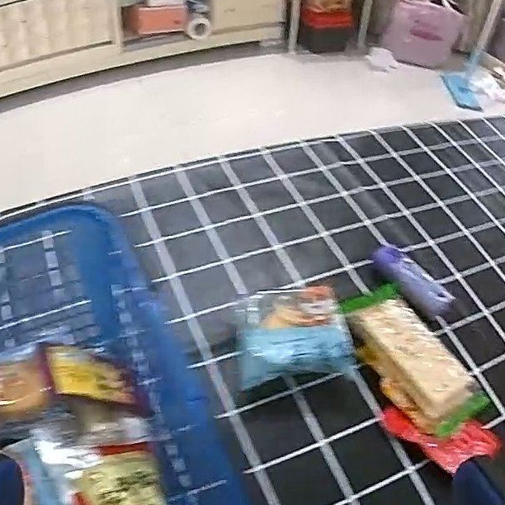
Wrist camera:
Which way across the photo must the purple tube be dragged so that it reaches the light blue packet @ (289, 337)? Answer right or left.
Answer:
left
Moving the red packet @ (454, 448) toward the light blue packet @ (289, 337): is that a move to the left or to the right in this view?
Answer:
left
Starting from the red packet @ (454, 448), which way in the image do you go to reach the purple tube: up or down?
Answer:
up
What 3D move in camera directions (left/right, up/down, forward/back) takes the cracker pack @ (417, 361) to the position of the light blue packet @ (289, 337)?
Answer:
left: 10.1 cm, up: 2.0 cm and back: 0.7 cm
